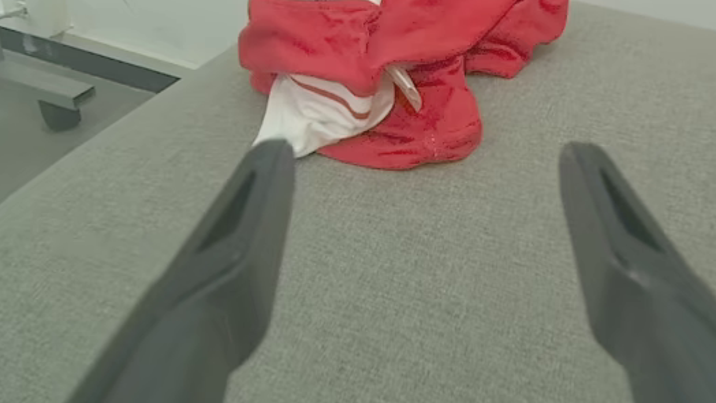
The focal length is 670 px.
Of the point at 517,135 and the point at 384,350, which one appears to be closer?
the point at 384,350

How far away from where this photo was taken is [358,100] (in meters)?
0.308

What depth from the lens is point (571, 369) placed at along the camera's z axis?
0.790 ft

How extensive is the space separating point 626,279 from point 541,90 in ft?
1.024

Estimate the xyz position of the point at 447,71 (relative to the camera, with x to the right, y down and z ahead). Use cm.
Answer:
(4.8, -7.1, 35.7)

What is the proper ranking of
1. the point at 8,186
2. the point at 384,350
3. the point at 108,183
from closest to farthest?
the point at 384,350
the point at 108,183
the point at 8,186

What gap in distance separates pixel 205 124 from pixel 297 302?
0.139 m

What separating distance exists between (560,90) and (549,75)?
19mm

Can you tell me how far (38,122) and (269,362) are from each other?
891 millimetres

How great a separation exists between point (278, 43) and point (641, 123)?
7.77 inches

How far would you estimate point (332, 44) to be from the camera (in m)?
0.318

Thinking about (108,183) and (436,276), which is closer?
(436,276)

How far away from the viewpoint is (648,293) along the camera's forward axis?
80 mm

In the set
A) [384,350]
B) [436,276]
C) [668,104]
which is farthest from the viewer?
[668,104]

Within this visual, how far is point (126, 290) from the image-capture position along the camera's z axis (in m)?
0.275

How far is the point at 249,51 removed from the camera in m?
0.339

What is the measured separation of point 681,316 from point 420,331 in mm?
183

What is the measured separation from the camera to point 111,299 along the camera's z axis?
0.274m

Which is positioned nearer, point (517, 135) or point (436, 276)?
point (436, 276)

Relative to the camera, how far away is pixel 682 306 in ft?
0.252

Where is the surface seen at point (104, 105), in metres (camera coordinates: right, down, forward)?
(-0.367, -0.140, 0.976)

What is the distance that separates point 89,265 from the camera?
290 millimetres

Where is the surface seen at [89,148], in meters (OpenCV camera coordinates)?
(-0.144, -0.029, 0.364)
